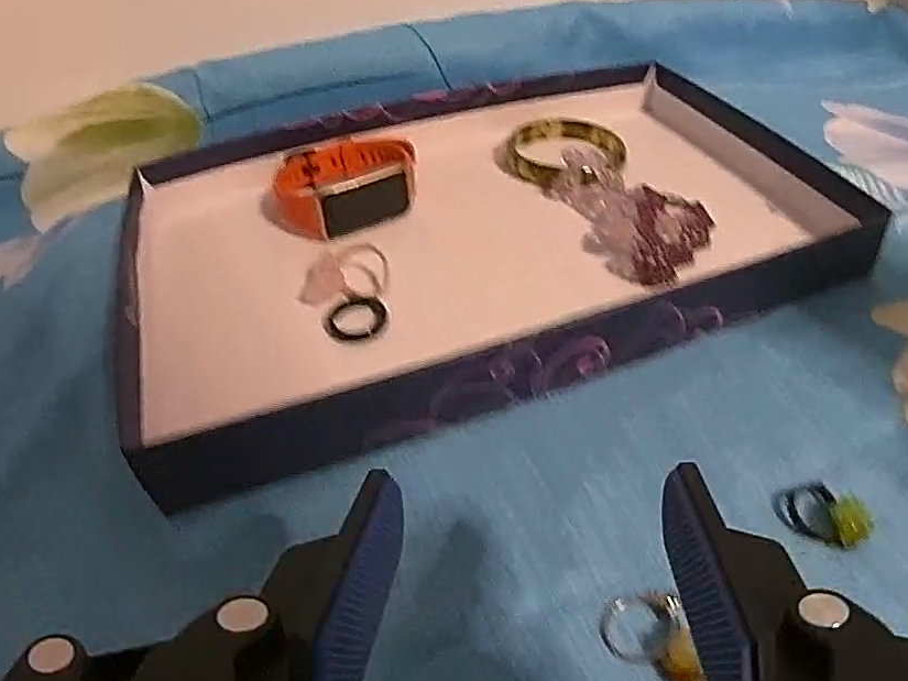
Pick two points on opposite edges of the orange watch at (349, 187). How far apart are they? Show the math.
True span ~ 6.2 cm
Endpoints: (276, 206), (413, 172)
Apparent span = sqrt((413 - 276)**2 + (206 - 172)**2) = 141 px
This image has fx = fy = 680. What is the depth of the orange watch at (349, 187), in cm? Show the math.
Distance from the camera = focal length * true span / apparent span = 680 * 6.2 / 141 = 29.9 cm
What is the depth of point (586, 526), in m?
0.183
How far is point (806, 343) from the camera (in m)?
0.241
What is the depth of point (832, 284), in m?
0.265
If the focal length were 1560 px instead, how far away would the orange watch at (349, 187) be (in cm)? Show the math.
Distance from the camera = focal length * true span / apparent span = 1560 * 6.2 / 141 = 68.6 cm
